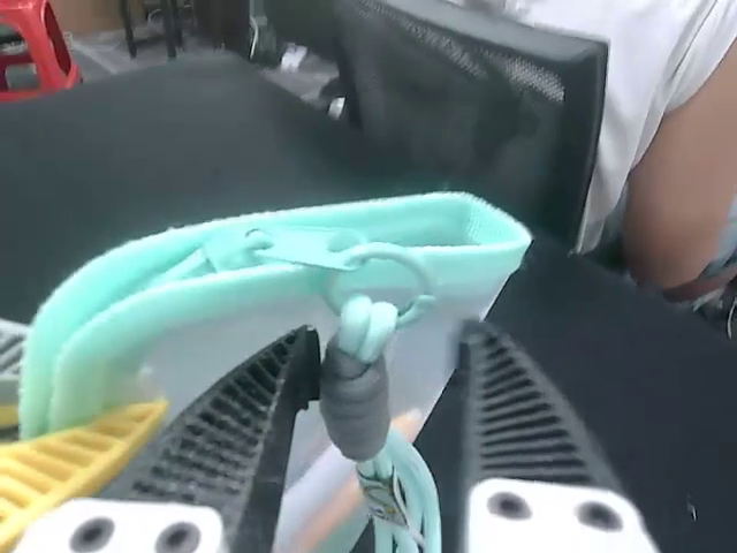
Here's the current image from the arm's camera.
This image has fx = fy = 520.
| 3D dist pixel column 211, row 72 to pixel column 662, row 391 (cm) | 56 |
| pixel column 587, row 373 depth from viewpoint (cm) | 37 |
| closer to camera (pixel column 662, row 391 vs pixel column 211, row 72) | pixel column 662, row 391 |
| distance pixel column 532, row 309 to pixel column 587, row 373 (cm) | 6 |
